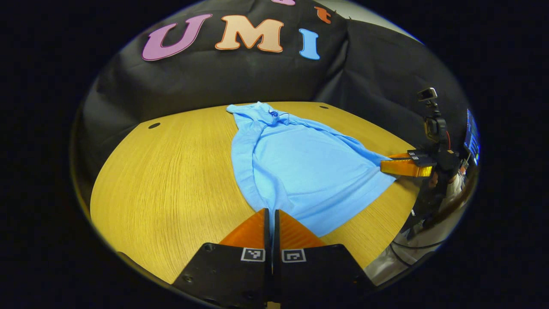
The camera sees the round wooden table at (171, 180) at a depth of 18.1 centimeters.
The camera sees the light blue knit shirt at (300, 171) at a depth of 23.1 centimeters.
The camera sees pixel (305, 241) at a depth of 8.4 centimeters.
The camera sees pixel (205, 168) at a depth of 21.6 centimeters.
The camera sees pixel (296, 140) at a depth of 31.8 centimeters.
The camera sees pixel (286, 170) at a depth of 23.2 centimeters.
